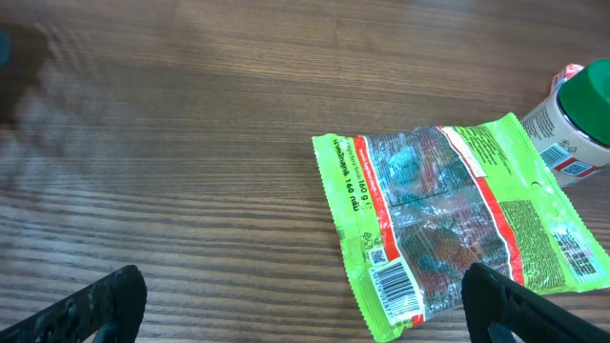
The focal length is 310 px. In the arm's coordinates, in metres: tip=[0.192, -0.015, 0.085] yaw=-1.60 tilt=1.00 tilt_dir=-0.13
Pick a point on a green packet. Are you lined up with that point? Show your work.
Green packet: at (448, 200)
Going straight down, the gripper lands at: (277, 315)
Gap right in the picture: about 0.111 m
Gap up in the picture: about 0.071 m
Picture right, in the arm's axes = (cos(yaw), sin(yaw)) = (cos(-1.60), sin(-1.60)) = (-0.029, -1.000)
Picture up, in the arm's axes = (-sin(yaw), cos(yaw)) = (1.000, -0.029)
Move = gap right * picture right + gap up * picture up = 0.111 * (-0.029, -1.000) + 0.071 * (1.000, -0.029) = (0.068, -0.113) m
Goal = tip + move = (0.192, -0.015) + (0.068, -0.113) = (0.260, -0.128) m
Length of the move = sqrt(0.068^2 + (-0.113)^2) = 0.132 m
Lined up (within 0.02 m)? 0.132 >= 0.02, so no
